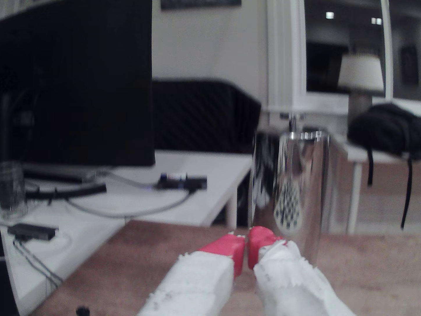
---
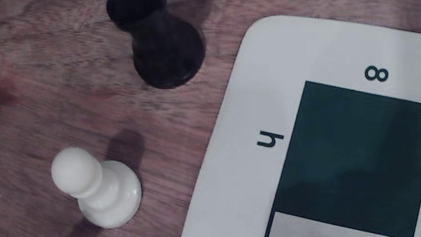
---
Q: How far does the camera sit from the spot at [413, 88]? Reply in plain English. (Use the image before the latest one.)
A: It's 1.406 metres away.
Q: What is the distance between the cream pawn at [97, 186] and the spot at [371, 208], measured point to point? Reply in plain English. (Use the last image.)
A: Roughly 0.070 metres.
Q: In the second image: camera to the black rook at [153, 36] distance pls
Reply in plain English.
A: Somewhere near 0.158 metres.
